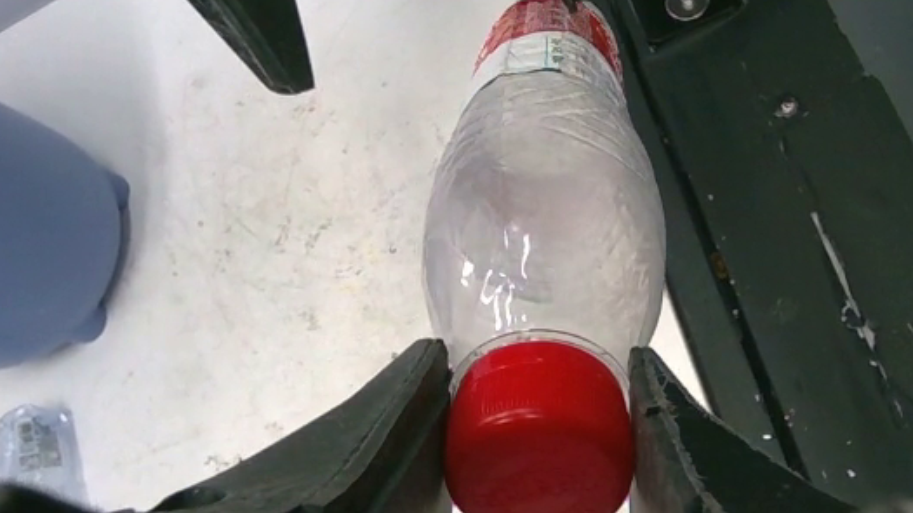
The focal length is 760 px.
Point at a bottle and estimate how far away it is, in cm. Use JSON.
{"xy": [545, 223], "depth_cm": 14.8}
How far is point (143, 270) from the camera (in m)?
0.62
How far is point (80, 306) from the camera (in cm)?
58.0
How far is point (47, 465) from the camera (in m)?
0.57
